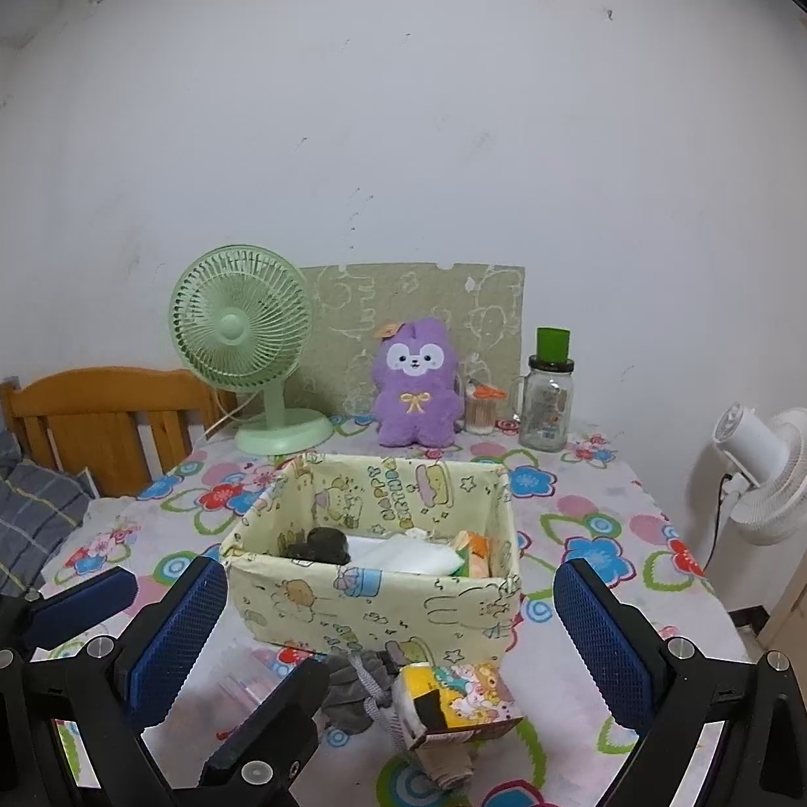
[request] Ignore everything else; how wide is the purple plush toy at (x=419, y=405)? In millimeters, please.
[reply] 122 millimeters
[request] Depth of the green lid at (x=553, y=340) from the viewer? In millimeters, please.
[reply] 534 millimeters
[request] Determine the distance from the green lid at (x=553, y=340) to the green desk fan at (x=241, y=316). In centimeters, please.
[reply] 43.5 centimeters
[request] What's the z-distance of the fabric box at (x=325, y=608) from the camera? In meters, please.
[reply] 0.241 meters
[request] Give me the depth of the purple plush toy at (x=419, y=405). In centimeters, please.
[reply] 60.0 centimeters
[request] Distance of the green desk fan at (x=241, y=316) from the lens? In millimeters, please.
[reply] 483 millimeters
